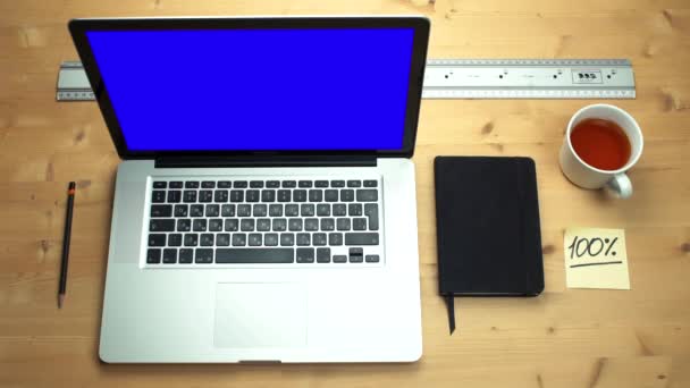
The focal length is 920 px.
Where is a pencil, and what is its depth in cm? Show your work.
Location: (66, 244)
Edge pixels: (60, 308), (72, 182)
Span in the image = √((72 - 60)² + (308 - 182)²) = 127 px
True span ≈ 15.5 cm
Depth = focal length · true span / span in the image = 920 · 15.5 / 127 = 112.3 cm
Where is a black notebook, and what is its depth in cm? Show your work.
Location: (487, 227)
Edge pixels: (480, 157), (494, 295)
Span in the image = √((494 - 480)² + (295 - 157)²) = 139 px
True span ≈ 16.7 cm
Depth = focal length · true span / span in the image = 920 · 16.7 / 139 = 110.5 cm
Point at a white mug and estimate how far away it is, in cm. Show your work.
Location: (594, 173)
Edge pixels: (592, 188), (611, 106)
Span in the image = √((611 - 592)² + (188 - 106)²) = 84 px
True span ≈ 10.1 cm
Depth = focal length · true span / span in the image = 920 · 10.1 / 84 = 110.6 cm
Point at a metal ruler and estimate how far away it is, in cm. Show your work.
Location: (470, 77)
Edge pixels: (61, 82), (633, 77)
Span in the image = √((633 - 61)² + (82 - 77)²) = 572 px
True span ≈ 74.1 cm
Depth = focal length · true span / span in the image = 920 · 74.1 / 572 = 119.2 cm
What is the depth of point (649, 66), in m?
1.196
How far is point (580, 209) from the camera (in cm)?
113.1
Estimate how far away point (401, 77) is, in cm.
101.5
